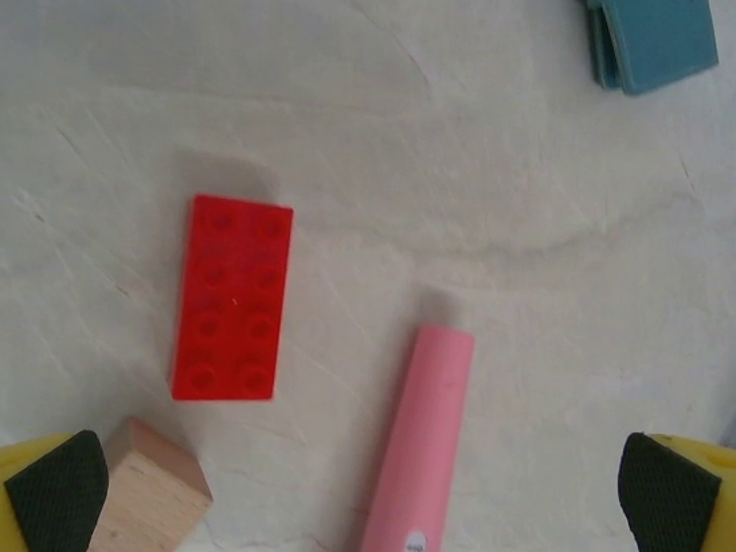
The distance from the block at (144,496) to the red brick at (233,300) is 0.060 metres.
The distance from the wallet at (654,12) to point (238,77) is 0.183 metres.
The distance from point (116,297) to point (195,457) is 0.061 metres.
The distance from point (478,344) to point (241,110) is 0.135 metres.
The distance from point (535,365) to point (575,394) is 0.030 metres.
